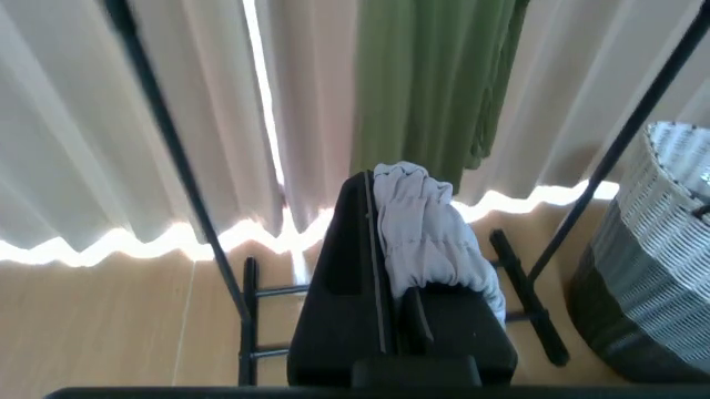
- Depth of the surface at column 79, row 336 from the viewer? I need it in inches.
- about 35.5 inches
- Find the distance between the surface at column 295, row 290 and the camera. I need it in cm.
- about 97.2 centimetres
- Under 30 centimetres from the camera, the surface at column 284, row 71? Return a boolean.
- false
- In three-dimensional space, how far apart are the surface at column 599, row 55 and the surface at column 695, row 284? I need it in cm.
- about 49.8 centimetres
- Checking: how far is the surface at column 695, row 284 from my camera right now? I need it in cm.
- about 58.1 centimetres
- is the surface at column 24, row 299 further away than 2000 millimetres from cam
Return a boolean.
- false
